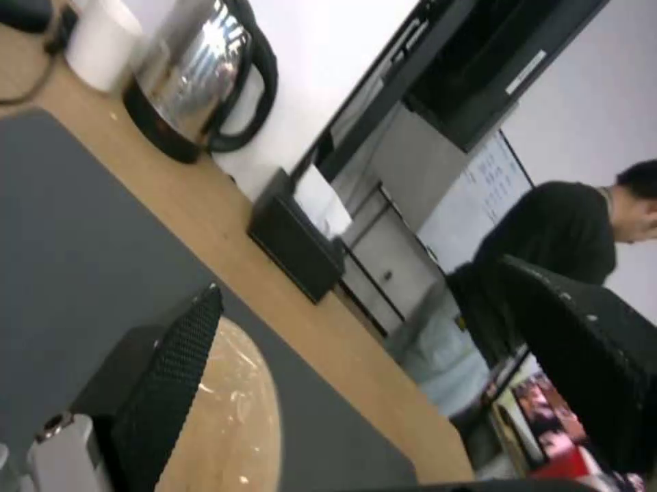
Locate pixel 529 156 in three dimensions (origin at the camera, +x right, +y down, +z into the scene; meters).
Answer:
(1.582, -0.539, 2.604)

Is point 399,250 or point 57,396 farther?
point 399,250

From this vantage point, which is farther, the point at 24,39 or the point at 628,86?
the point at 628,86

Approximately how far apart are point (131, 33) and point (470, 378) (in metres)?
1.28

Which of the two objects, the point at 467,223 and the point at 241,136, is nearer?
the point at 241,136

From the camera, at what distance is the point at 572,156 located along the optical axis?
8.546 ft

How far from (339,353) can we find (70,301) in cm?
50.2

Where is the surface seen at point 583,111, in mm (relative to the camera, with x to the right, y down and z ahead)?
(1923, -776, 2486)

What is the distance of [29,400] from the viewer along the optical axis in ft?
0.85

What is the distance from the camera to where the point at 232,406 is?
35.4 centimetres

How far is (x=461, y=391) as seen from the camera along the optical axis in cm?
125.6

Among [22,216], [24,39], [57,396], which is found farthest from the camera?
[24,39]

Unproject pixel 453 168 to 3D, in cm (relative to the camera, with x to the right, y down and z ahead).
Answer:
(59.7, -28.5, 158.7)

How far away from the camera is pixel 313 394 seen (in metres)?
0.56

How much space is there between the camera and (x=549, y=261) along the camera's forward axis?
3.641ft

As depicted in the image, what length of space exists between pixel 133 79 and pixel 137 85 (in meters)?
0.01

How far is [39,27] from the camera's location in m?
0.49

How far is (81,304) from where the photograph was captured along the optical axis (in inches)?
12.94

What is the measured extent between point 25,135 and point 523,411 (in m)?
2.09

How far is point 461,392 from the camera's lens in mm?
1256

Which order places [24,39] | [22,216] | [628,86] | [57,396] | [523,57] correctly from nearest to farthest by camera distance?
[57,396], [22,216], [24,39], [523,57], [628,86]

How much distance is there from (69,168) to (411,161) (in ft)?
5.11

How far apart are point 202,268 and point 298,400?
21.2 centimetres
